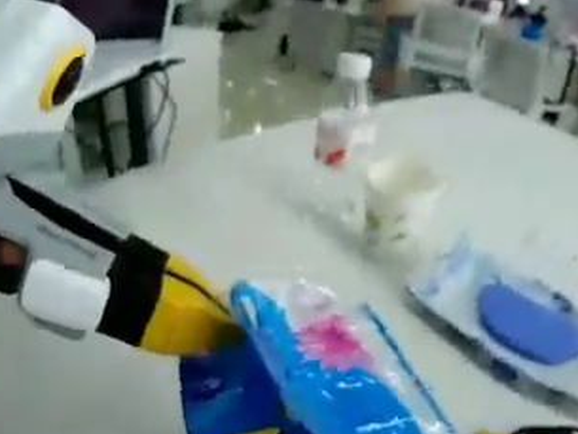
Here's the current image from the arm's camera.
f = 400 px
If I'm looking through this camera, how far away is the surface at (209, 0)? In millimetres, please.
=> Around 4540 millimetres.
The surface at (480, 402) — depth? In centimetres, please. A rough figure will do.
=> The camera is 24 centimetres from the surface at (480, 402).
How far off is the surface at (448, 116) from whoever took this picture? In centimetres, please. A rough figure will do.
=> Approximately 79 centimetres.
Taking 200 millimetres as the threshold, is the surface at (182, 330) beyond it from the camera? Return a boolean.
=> false
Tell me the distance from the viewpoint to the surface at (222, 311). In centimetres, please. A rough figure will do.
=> Roughly 16 centimetres.
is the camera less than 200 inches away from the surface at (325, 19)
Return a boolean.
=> true
